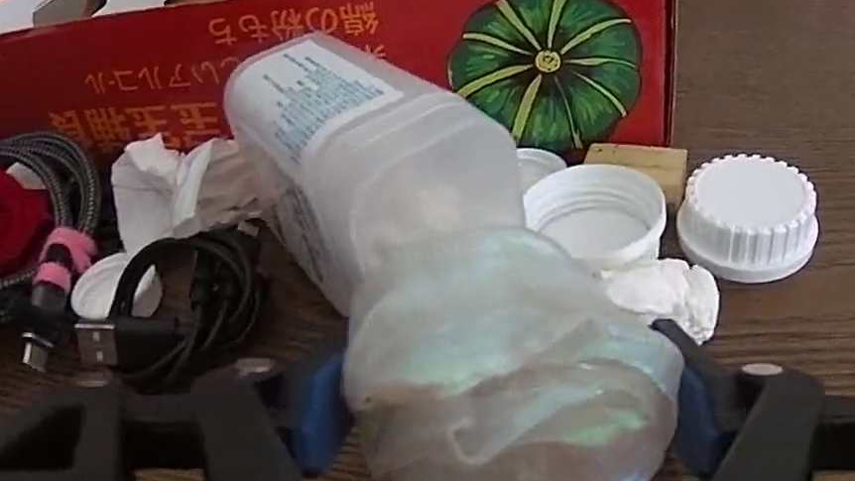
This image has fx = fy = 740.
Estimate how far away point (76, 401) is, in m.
0.077
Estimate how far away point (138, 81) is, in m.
0.239
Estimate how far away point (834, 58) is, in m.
0.294
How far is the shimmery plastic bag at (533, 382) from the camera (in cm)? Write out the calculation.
Physical span ≈ 5.1 cm
Edges: (344, 382), (677, 382)
Apparent span = 677 - 344 = 333 px
Distance from the camera = focal length * physical span / apparent span = 740 * 5.1 / 333 = 11.3 cm
